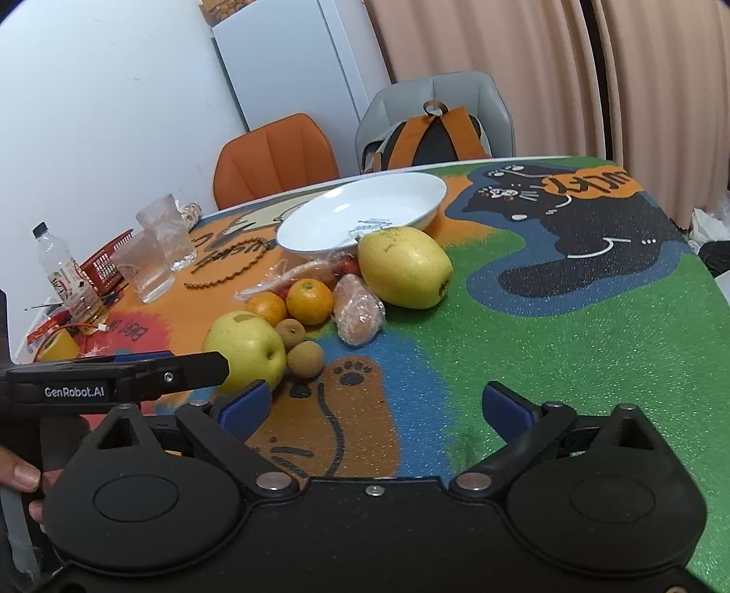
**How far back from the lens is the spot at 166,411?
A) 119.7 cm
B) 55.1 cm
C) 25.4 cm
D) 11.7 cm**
C) 25.4 cm

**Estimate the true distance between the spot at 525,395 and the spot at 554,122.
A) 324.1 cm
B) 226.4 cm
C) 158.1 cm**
C) 158.1 cm

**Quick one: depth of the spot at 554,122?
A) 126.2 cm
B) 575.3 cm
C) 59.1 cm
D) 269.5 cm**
A) 126.2 cm

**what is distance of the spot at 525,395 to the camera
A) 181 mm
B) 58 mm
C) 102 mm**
A) 181 mm

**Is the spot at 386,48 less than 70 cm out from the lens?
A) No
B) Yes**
A) No

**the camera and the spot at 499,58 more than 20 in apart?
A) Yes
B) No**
A) Yes

